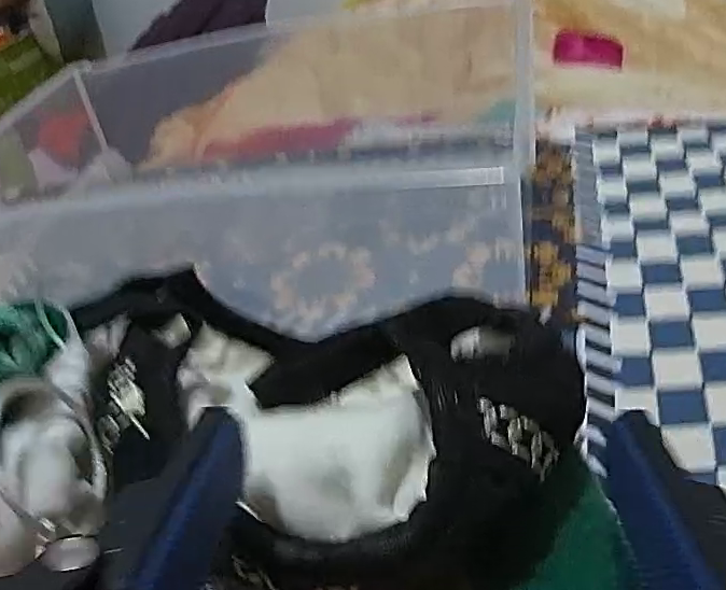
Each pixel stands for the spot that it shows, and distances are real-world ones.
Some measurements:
| direct distance the spot at [639, 86]–the spot at [101, 43] | 164.1 cm |
| the spot at [437, 378] camera distance | 12.9 cm |
| the spot at [639, 86] observed depth | 62.8 cm |
| depth reading for the spot at [87, 409] | 15.4 cm |
